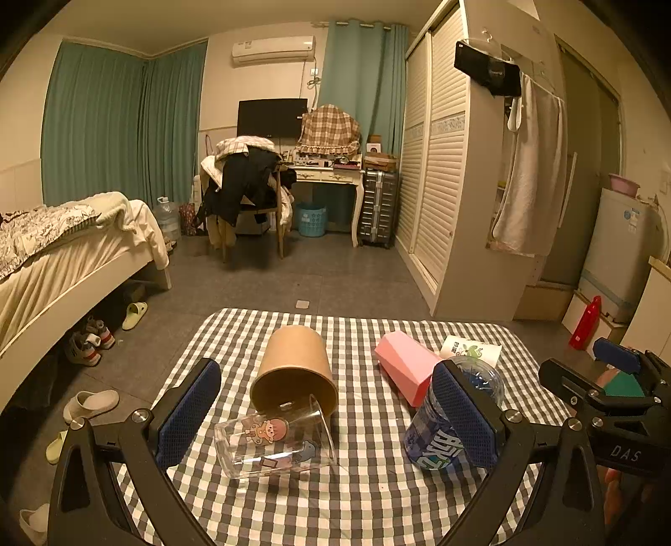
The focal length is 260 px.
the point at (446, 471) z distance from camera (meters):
0.19
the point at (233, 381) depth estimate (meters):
0.29
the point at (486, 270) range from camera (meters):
1.21
